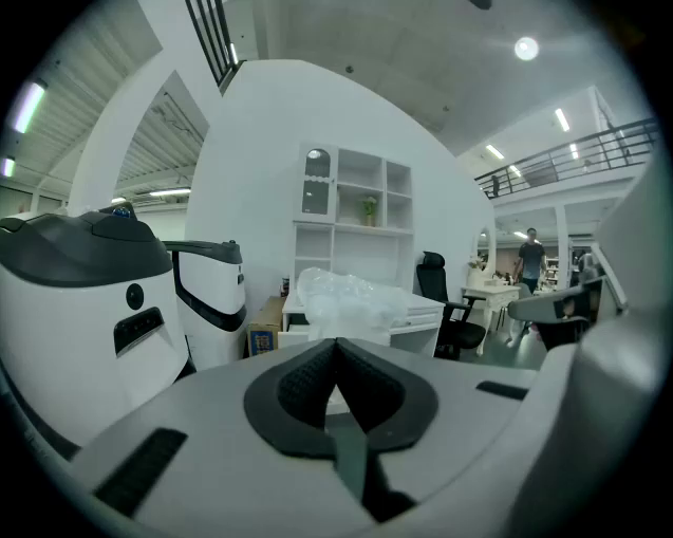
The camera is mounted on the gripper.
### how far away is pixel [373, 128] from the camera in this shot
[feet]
4.3 feet.

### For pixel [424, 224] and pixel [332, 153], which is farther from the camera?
Pixel [424, 224].

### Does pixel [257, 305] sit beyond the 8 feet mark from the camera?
No.

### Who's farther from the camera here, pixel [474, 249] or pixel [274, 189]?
Pixel [474, 249].

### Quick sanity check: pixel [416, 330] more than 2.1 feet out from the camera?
Yes.

